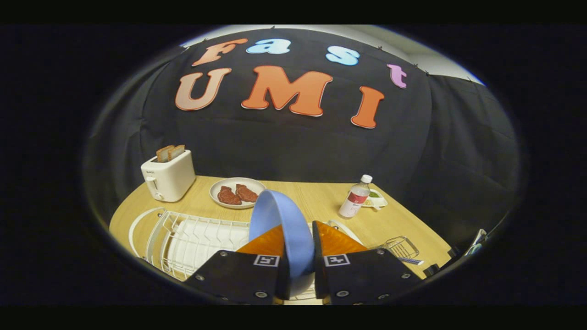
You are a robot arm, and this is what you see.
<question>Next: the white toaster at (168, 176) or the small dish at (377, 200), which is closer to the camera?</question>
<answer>Weighing the white toaster at (168, 176) against the small dish at (377, 200) for camera distance, the nearer is the white toaster.</answer>
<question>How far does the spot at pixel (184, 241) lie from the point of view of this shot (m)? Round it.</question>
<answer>Seen from the camera, the spot at pixel (184, 241) lies at a depth of 0.23 m.</answer>
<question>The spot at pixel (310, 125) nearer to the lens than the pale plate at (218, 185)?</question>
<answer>no</answer>
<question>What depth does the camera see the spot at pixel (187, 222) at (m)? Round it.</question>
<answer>The estimated depth of the spot at pixel (187, 222) from the camera is 0.30 m.</answer>
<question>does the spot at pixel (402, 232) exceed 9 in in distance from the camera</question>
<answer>yes</answer>
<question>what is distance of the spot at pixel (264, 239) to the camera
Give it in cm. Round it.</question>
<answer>The distance from the camera to the spot at pixel (264, 239) is 10 cm.</answer>
